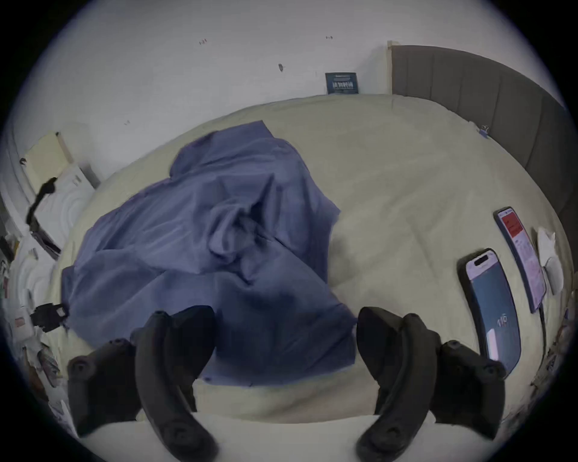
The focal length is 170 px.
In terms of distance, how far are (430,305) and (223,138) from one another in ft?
1.185

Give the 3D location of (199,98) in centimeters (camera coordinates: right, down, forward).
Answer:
(-46.9, -69.9, 63.6)

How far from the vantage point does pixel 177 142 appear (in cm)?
56.0

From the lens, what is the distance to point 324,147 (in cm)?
25.1

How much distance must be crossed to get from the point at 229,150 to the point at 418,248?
290 mm

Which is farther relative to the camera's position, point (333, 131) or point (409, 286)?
point (333, 131)

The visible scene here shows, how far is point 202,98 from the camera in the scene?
2.098 feet

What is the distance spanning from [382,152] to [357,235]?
0.541 feet

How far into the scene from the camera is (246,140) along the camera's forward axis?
0.852 feet

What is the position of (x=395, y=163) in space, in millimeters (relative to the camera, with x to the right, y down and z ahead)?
(149, -95, 198)

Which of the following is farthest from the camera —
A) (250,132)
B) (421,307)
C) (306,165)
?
(250,132)

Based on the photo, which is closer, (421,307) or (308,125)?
(421,307)

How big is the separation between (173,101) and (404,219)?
1.117 metres

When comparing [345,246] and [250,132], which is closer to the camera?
[345,246]

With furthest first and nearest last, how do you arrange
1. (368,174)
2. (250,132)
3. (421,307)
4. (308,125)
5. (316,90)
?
1. (316,90)
2. (308,125)
3. (250,132)
4. (368,174)
5. (421,307)

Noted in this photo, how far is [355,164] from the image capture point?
20.9 cm

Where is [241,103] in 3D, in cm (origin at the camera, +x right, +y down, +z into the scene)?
(-24.9, -66.7, 70.6)

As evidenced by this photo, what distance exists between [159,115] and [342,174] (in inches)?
43.10

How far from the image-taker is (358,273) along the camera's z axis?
126 mm

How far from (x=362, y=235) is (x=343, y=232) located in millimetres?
17

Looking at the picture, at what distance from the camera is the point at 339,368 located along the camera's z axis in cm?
11.5

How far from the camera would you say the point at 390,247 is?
133 millimetres

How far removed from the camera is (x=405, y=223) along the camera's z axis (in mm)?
144
